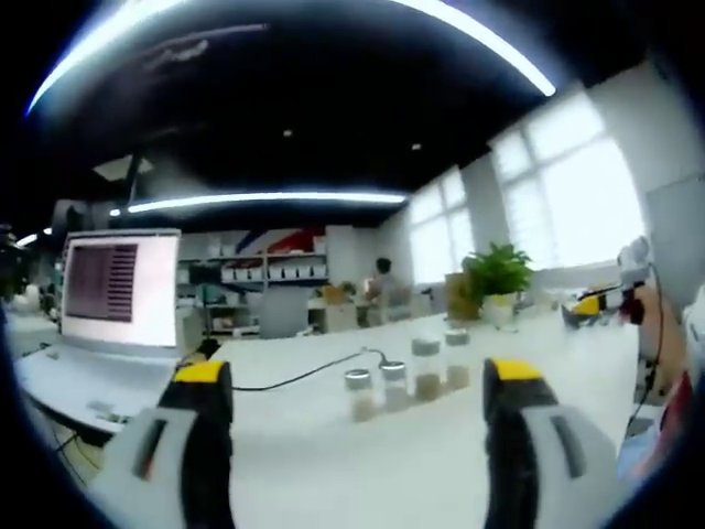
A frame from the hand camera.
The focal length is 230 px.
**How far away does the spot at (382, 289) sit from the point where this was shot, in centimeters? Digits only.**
284.5

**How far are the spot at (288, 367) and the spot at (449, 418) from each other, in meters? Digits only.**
0.495

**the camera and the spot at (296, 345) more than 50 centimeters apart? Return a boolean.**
true

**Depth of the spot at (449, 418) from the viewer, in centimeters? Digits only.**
29.3

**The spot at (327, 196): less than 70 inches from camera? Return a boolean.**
false

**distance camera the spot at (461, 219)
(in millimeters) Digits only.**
3283

